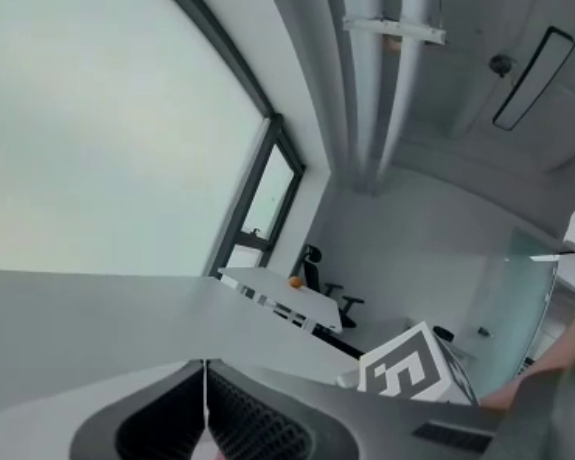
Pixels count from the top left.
From where this photo was taken, how far away is the surface at 191,383?
a) 0.445 m
b) 0.253 m
c) 0.082 m
d) 0.144 m
c
What's the depth of the surface at 269,432 in this frame?
a) 0.103 m
b) 0.063 m
b
Estimate depth: the surface at 257,409.
a) 0.108 m
b) 0.042 m
c) 0.068 m
d) 0.027 m
c
What depth does the camera see the surface at 331,407 at?
a) 0.123 m
b) 0.383 m
c) 0.217 m
d) 0.070 m
d
Say whether the surface at 235,417 is located less than 0.18 m from the camera that shot this.
a) Yes
b) No
a
So is the surface at 333,398 further from the camera than 0.034 m, would you say?
a) Yes
b) No
a
Is the surface at 344,426 nearer than 0.089 m to the camera or not?
a) Yes
b) No
a
